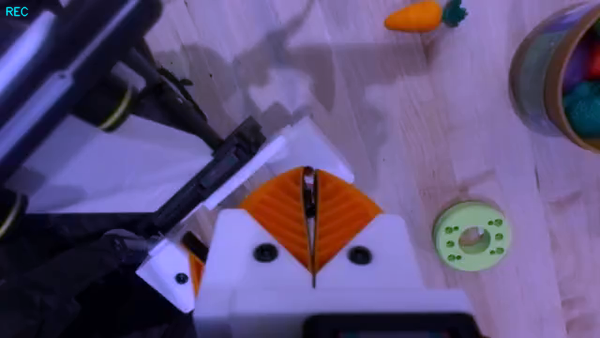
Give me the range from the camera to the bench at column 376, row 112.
Approx. 39.6 cm

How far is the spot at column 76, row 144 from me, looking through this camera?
Approx. 13.6 cm

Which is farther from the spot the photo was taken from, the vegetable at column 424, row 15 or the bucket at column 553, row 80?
The vegetable

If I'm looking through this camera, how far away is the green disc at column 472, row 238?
Approx. 43.2 cm

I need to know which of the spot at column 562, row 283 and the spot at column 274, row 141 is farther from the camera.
The spot at column 562, row 283

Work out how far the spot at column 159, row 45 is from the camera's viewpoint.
Approx. 38.6 cm

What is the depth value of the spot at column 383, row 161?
Approx. 41.2 cm

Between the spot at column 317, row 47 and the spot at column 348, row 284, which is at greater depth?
The spot at column 317, row 47

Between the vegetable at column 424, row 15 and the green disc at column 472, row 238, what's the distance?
Approx. 27.4 cm

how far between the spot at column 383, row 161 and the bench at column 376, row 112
Approx. 6.1 cm

